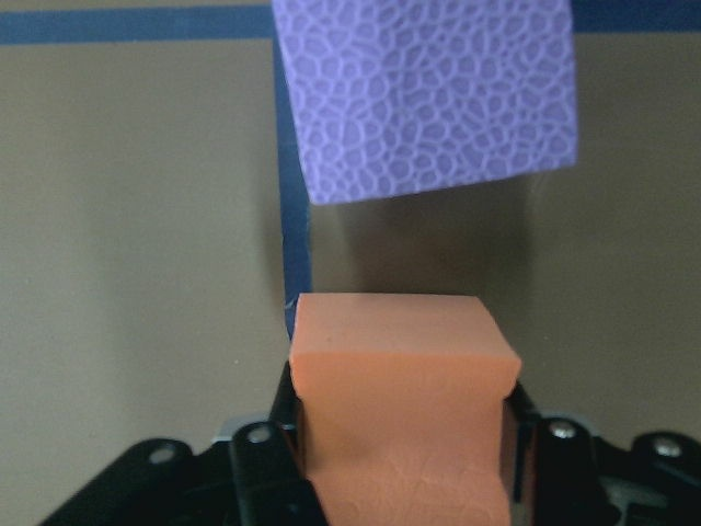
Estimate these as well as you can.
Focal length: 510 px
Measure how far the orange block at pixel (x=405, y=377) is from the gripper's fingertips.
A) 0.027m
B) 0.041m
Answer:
A
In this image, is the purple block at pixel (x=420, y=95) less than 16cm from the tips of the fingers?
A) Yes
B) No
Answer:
A
